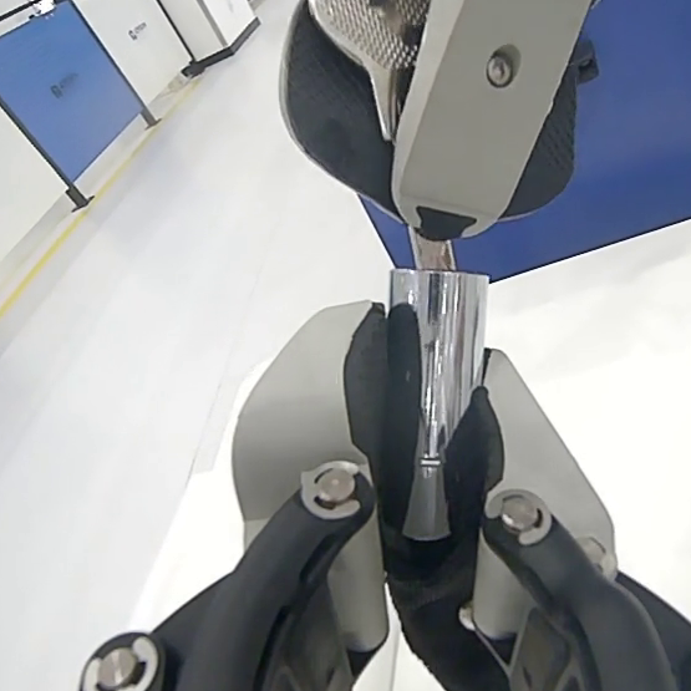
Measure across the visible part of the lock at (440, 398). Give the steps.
Physical size ≈ 4.9 cm
Edge pixels: (440, 269), (440, 537)
Size in the image = 537 - 269 = 268 px
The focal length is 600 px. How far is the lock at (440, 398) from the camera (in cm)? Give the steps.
Distance = focal length * physical size / size in the image = 600 * 4.9 / 268 = 11.0 cm
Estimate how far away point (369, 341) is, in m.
0.113
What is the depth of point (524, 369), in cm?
52.8
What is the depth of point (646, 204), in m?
0.643
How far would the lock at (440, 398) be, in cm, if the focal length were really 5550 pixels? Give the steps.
Distance = focal length * physical size / size in the image = 5550 * 4.9 / 268 = 101.5 cm
